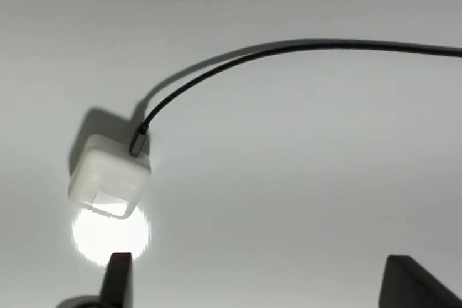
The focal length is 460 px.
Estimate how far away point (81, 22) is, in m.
0.271
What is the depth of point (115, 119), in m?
0.302
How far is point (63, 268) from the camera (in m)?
0.357
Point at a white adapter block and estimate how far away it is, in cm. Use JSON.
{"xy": [110, 177], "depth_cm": 28.8}
